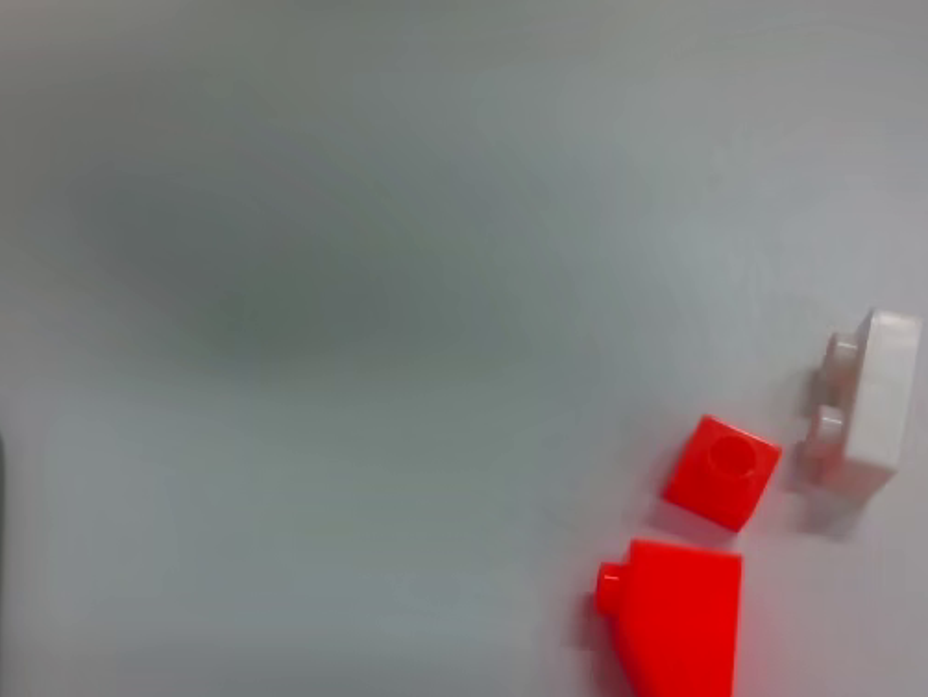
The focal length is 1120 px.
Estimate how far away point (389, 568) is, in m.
0.214
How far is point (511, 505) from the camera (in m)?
0.216
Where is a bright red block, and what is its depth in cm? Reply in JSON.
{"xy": [681, 638], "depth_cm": 19.3}
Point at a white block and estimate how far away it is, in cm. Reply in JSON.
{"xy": [871, 409], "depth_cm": 20.2}
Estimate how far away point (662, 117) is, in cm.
24.1
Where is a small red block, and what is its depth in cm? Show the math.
Location: (723, 472)
Edges: (700, 516), (742, 432)
Size in the image = sqrt((742 - 700)^2 + (516 - 432)^2) = 94 px
Real size: about 1.7 cm
Distance from the camera = focal length * real size / size in the image = 1120 * 1.7 / 94 = 20.3 cm
